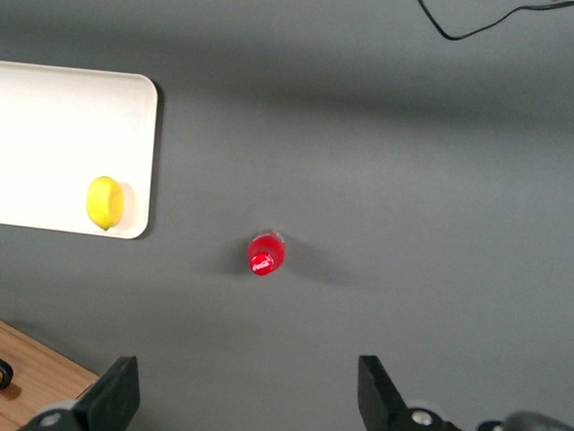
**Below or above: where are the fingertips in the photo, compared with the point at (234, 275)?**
Below.

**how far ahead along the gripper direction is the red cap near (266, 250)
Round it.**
Around 12 inches.

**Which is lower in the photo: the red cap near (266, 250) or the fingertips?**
The fingertips.

